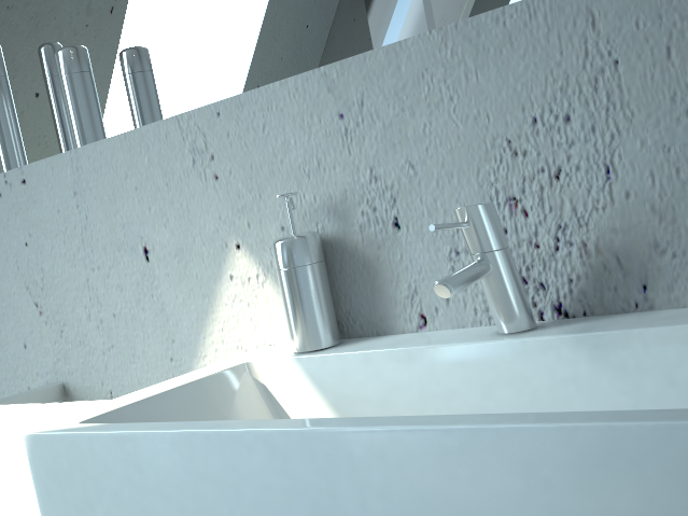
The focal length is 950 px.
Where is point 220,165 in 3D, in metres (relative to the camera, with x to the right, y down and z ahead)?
(-0.17, -0.12, 1.29)

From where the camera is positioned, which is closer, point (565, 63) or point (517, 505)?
point (517, 505)

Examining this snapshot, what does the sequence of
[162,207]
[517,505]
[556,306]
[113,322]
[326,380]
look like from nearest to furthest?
[517,505] → [556,306] → [326,380] → [162,207] → [113,322]

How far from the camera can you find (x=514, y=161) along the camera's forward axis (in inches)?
40.9

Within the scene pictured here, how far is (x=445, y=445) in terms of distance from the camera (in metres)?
0.66

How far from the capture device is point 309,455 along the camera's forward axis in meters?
0.74

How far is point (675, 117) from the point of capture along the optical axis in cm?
94

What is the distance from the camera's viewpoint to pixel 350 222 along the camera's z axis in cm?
118

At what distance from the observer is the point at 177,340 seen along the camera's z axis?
4.56 feet

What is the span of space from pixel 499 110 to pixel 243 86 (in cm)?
48

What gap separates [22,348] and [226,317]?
501 millimetres

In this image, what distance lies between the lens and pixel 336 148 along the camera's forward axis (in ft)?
3.84

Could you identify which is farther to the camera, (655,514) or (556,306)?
(556,306)

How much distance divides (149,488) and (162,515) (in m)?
0.03

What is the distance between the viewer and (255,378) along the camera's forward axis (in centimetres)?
119

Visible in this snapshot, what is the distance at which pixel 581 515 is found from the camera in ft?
2.00

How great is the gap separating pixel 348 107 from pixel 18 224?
2.29 feet

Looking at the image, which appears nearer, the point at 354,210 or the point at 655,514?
the point at 655,514

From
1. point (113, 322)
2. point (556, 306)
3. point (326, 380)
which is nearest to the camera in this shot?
point (556, 306)

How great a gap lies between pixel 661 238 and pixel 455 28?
0.31m

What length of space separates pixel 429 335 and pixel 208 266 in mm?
373

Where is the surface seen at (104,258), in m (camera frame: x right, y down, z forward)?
(-0.37, 0.00, 1.45)

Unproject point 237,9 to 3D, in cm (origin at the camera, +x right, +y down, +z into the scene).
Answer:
(-15, -35, 138)
